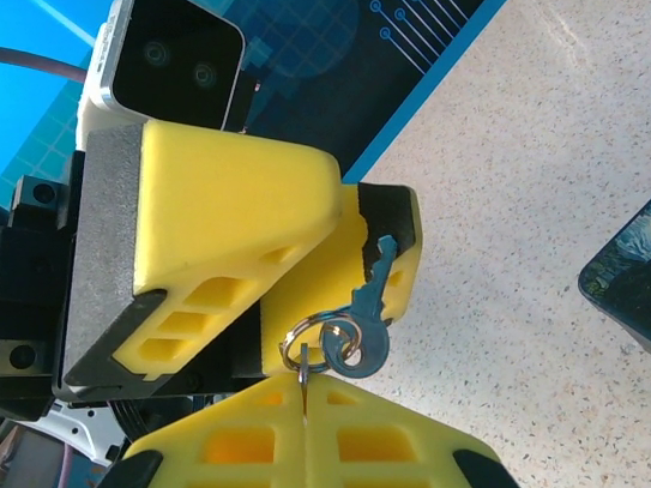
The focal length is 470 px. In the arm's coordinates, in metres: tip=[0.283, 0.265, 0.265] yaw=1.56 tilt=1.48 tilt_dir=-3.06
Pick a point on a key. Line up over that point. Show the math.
Key: pixel (375, 327)
Where the gripper would land: (306, 398)
Gap right in the picture ≈ 0.017 m
Gap up in the picture ≈ 0.008 m
Picture right, in the arm's axes = (cos(yaw), sin(yaw)) = (cos(1.56), sin(1.56)) = (0.011, 1.000)
Picture up, in the arm's axes = (-sin(yaw), cos(yaw)) = (-1.000, 0.011)
Move = gap right * picture right + gap up * picture up = 0.017 * (0.011, 1.000) + 0.008 * (-1.000, 0.011) = (-0.008, 0.017) m
New position = tip + move = (0.283, 0.265) + (-0.008, 0.017) = (0.275, 0.282) m
Length of the move = sqrt((-0.008)^2 + 0.017^2) = 0.019 m
Lined up before the move (within 0.02 m)? 0.019 < 0.02, so yes
